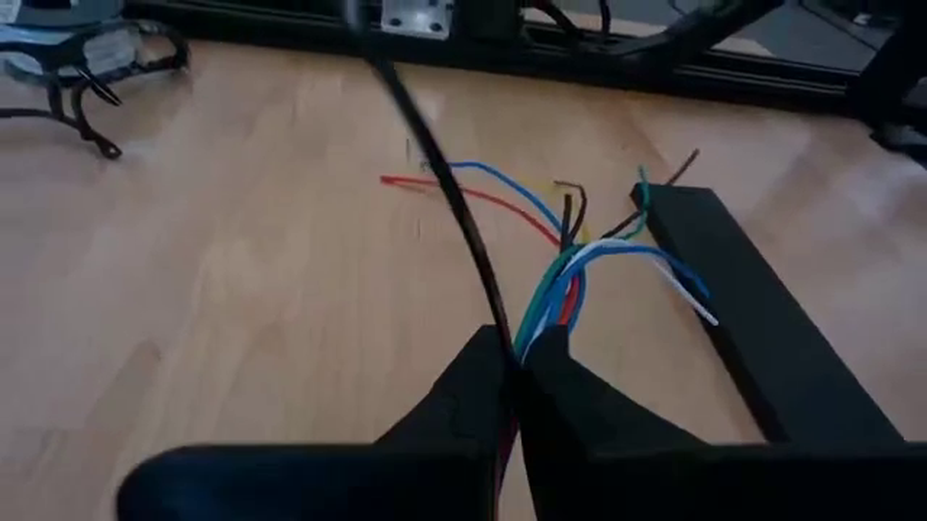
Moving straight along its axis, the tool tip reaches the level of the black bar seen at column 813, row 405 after 0.058 meters.
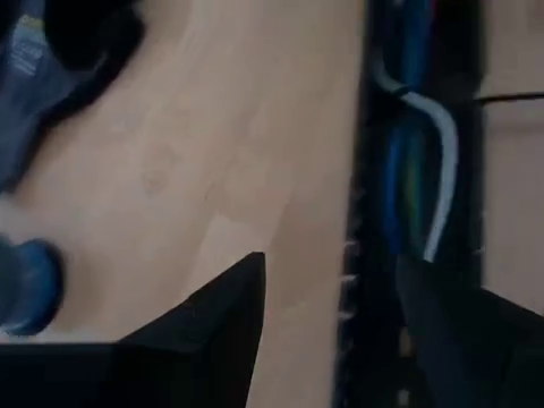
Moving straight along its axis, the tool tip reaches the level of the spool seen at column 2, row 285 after 0.097 meters.
